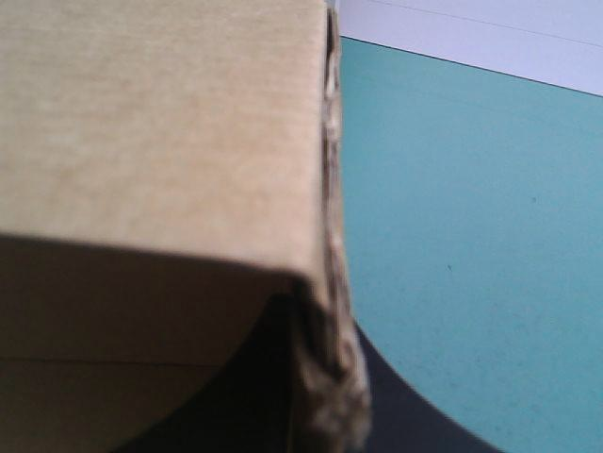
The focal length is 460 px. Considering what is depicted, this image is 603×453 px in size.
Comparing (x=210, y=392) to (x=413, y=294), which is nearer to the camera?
(x=210, y=392)

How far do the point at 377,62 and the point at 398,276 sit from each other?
20.4cm

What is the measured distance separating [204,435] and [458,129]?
324 millimetres

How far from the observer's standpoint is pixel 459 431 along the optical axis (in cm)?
6.6

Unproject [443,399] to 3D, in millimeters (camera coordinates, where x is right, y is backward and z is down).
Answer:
(70, -228, 95)

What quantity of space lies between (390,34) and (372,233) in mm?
221

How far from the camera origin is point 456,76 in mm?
386

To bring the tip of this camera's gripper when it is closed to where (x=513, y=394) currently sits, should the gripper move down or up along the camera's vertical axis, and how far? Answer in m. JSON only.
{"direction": "down", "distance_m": 0.062}

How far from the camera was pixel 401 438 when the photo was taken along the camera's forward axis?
6.3 cm

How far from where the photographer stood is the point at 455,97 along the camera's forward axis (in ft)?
1.21

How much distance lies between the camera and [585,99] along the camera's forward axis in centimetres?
37.6

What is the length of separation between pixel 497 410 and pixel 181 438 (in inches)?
8.29

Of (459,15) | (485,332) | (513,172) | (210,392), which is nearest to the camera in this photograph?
(210,392)

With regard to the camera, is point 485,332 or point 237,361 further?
point 485,332

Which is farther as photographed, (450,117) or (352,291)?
(450,117)

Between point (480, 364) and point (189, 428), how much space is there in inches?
8.36

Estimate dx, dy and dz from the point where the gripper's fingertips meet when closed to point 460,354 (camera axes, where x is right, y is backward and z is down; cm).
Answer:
(8.1, -12.0, 4.5)

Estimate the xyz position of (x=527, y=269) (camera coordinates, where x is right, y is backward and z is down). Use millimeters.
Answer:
(133, -276, 38)

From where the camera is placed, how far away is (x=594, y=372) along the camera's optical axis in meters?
0.24

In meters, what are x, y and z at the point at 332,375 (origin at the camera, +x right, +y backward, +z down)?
(0.006, -0.085, 0.031)

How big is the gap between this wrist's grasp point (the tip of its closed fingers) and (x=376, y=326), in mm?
137

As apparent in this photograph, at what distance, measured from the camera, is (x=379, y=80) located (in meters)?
0.38

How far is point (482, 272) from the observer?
0.897 ft

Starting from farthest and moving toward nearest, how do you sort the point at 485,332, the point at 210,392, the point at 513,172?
the point at 513,172, the point at 485,332, the point at 210,392

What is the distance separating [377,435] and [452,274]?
22.3 centimetres

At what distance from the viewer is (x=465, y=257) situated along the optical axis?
27.9 cm

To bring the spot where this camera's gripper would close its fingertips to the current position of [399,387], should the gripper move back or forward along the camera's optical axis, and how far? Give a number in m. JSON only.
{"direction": "back", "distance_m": 0.043}
